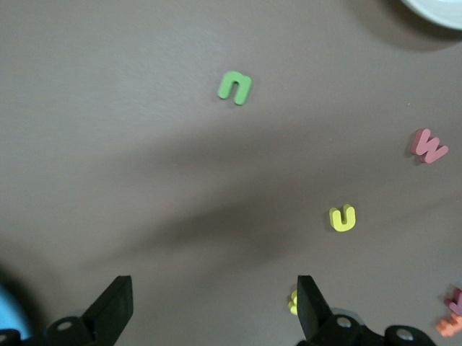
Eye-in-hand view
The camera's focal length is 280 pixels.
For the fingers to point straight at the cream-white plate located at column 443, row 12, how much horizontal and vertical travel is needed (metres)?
0.182 m to the right / 0.190 m up.

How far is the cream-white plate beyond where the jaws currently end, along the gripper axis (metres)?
0.080 m.

